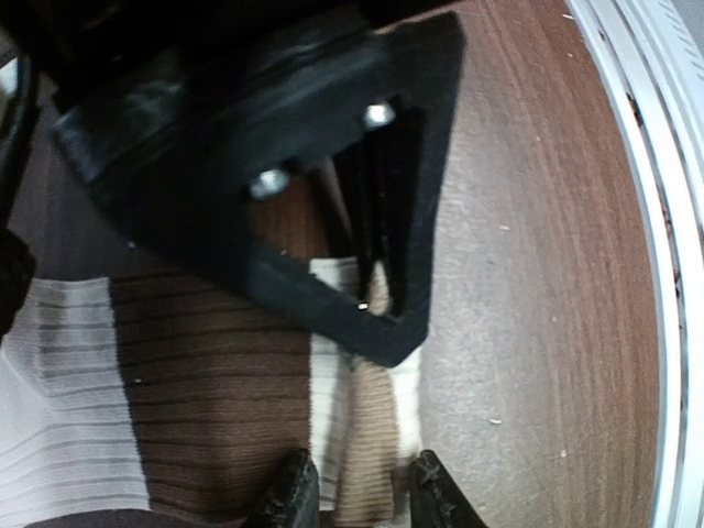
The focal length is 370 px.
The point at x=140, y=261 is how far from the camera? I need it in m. It's roughly 0.105 m from the lens.
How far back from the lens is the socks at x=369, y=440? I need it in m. Approximately 0.097 m.
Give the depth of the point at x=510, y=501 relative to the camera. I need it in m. The camera is 0.106 m from the point at x=510, y=501.
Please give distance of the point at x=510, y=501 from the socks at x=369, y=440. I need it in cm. Approximately 6.0 cm.
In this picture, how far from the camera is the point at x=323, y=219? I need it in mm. Maybe 113 mm.
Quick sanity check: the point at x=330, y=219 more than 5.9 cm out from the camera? Yes.
